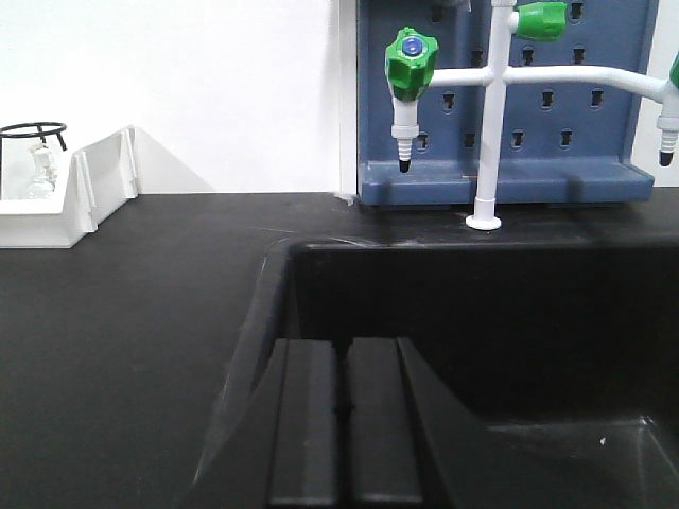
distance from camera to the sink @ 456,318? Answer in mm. Estimated at 661 mm.
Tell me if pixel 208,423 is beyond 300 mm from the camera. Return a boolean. true
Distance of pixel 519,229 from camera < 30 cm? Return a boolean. false
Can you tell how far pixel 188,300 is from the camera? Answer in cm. Close to 52.1 cm.
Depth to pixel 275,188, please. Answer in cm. It's about 83.1 cm away.
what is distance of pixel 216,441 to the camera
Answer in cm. It's roughly 33.8 cm from the lens.
